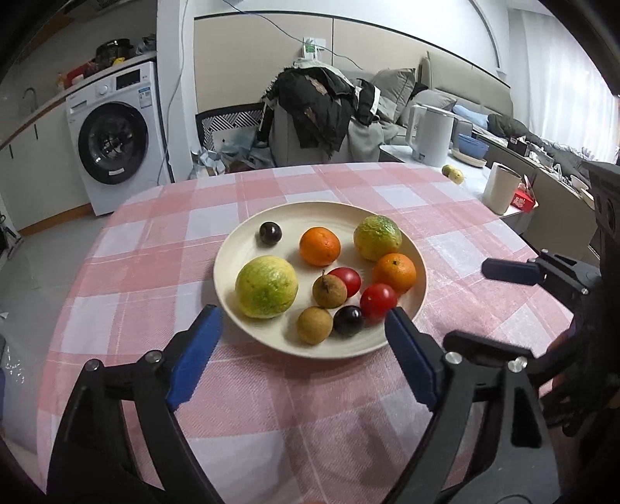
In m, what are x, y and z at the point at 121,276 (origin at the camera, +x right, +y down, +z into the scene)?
(-0.210, 0.039, 0.215)

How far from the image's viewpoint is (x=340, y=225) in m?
0.281

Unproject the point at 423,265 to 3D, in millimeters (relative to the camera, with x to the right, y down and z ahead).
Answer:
(113, 21, 205)

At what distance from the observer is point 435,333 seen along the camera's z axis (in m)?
0.176

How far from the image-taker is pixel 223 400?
0.133 m

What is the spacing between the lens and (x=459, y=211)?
1.128 feet

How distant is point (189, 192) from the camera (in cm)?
37.1

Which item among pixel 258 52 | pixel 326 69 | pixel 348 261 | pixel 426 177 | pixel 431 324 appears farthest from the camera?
pixel 258 52

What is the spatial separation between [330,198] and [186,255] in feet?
0.719

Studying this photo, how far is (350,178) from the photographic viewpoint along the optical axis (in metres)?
0.414

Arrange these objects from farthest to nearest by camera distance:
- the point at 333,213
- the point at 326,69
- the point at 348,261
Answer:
the point at 326,69
the point at 333,213
the point at 348,261

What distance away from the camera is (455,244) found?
273mm

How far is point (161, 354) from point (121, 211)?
0.385 m

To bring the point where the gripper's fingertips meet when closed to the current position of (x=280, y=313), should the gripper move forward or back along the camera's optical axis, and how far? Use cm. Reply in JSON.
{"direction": "forward", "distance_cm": 4.4}

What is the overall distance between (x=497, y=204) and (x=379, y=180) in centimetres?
43.5

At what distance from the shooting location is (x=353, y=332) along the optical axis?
0.167m

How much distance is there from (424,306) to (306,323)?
119 mm

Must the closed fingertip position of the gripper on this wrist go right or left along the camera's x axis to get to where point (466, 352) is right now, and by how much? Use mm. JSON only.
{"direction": "right", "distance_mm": 89}

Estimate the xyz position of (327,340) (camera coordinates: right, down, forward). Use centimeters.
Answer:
(1.9, 7.5, 17.1)

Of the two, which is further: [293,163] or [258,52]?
[258,52]

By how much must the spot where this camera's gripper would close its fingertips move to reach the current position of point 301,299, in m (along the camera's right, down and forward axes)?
(-0.001, 0.015, 0.072)

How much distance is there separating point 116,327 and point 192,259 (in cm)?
11.4

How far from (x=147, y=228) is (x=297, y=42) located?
1.765 metres

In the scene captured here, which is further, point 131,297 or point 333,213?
point 333,213

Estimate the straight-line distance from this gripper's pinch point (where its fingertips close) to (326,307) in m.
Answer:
0.053

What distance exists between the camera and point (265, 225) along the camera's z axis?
25.2cm

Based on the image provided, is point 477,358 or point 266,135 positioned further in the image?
point 266,135
